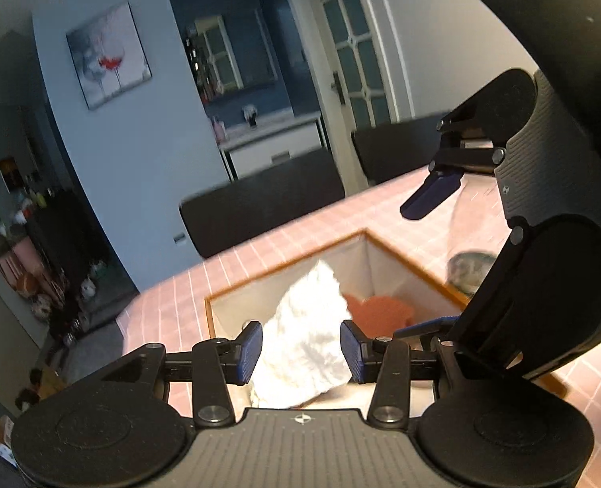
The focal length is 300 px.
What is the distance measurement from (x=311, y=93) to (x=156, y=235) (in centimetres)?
146.5

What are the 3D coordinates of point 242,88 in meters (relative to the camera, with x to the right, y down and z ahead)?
(-0.466, -1.263, 2.141)

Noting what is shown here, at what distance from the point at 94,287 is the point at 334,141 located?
260.1 cm

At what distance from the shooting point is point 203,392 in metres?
0.07

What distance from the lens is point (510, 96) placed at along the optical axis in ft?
0.29

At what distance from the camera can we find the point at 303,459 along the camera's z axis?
0.04m

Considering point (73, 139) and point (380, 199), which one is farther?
point (73, 139)

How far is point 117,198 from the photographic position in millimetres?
1604

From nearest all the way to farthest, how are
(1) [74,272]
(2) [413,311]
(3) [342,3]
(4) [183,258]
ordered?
(2) [413,311] → (3) [342,3] → (4) [183,258] → (1) [74,272]

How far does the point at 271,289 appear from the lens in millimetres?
352

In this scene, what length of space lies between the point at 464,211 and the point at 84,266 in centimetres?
329.7

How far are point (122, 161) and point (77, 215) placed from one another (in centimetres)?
179.9

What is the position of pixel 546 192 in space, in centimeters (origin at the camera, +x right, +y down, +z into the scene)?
(7.5, -1.7, 6.7)

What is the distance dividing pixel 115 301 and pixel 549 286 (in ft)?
8.81

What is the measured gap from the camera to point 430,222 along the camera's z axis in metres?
0.55

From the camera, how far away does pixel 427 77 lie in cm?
104.2

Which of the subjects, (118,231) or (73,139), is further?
(118,231)

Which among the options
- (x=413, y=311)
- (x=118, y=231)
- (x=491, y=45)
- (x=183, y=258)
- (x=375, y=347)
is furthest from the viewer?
(x=183, y=258)

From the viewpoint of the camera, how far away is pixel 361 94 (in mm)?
1662

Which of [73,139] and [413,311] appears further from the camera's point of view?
[73,139]

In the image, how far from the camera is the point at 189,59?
5.482ft

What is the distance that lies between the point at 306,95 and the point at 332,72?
324mm

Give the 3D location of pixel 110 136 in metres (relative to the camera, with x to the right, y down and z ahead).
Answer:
(-1.135, -0.657, 1.439)
